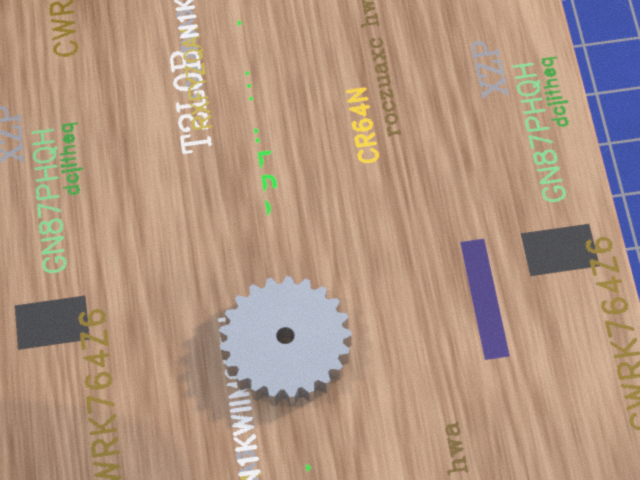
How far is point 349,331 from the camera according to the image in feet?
2.280

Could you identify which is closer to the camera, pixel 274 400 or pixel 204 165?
pixel 274 400

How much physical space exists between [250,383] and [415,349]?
68mm

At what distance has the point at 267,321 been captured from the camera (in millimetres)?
698

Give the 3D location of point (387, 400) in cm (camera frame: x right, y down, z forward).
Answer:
(2.7, 6.4, 69.2)

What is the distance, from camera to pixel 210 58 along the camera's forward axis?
2.518 feet

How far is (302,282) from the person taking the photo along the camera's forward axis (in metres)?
0.705

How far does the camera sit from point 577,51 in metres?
1.791

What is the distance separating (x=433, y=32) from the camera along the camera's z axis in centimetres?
77.2

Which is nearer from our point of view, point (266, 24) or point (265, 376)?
point (265, 376)

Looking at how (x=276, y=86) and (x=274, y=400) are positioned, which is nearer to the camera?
(x=274, y=400)

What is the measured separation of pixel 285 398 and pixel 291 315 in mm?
33

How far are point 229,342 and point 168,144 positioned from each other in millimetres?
103

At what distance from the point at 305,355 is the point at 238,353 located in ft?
0.088

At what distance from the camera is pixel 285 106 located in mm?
756

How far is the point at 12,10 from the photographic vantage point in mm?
781

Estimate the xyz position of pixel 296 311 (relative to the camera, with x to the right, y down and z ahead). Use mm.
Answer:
(-9, 29, 699)

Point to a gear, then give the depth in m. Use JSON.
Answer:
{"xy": [291, 360], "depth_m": 0.690}
